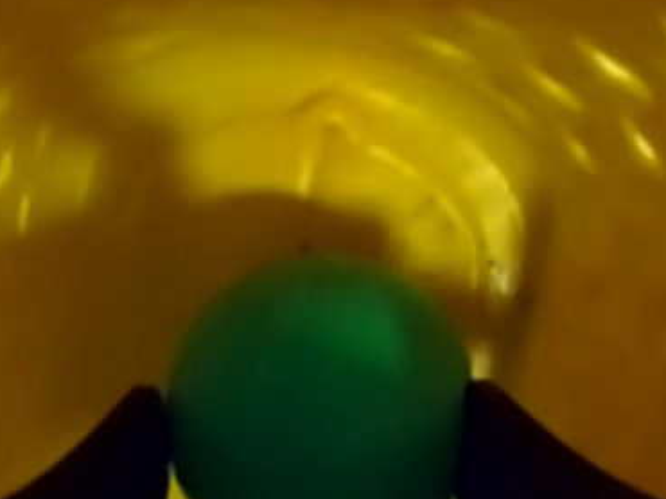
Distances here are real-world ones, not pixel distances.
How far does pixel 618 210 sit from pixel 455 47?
5.1 centimetres

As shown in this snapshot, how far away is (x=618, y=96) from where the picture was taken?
4.89 inches

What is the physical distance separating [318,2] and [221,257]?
0.073 m

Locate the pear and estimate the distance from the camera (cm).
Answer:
[316,420], 11.3 cm

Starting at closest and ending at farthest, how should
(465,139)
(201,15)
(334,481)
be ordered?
(334,481)
(201,15)
(465,139)

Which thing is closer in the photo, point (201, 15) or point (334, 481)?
point (334, 481)

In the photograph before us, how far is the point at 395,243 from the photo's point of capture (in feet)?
0.598

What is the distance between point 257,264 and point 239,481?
0.075m

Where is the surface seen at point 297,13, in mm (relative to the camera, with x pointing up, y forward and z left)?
(53, 148, 8)

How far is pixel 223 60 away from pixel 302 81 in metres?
0.021

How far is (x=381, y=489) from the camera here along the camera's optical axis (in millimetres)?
115

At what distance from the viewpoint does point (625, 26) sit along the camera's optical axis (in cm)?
10.2

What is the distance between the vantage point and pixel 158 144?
0.578 ft

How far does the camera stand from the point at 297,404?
114 mm

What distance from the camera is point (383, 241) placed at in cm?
18.2

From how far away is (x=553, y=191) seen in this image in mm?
167

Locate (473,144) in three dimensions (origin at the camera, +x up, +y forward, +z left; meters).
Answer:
(0.027, 0.175, -0.036)

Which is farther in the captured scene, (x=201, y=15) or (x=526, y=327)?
(x=526, y=327)
